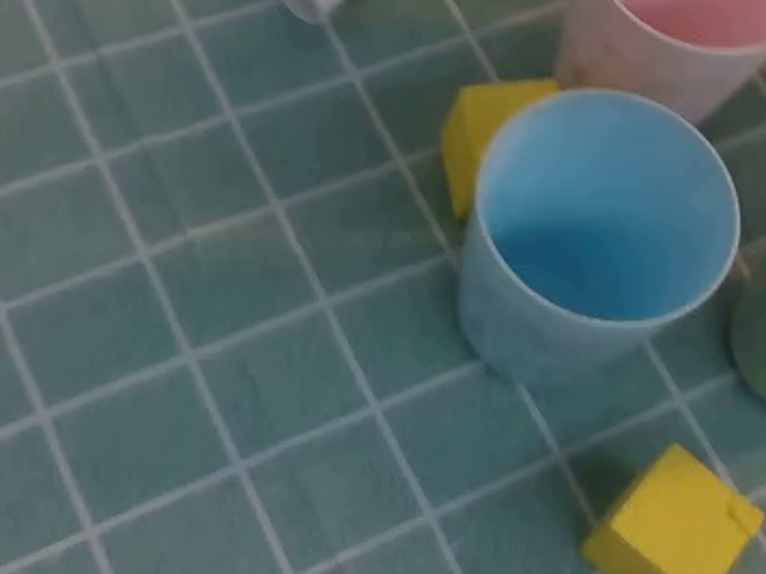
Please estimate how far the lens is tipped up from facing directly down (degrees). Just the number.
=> 26
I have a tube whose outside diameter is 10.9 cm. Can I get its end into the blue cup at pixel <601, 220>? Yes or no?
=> no
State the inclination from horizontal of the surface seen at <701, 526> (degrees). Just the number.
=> 1
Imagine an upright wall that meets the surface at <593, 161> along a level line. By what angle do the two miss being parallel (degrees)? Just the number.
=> 6
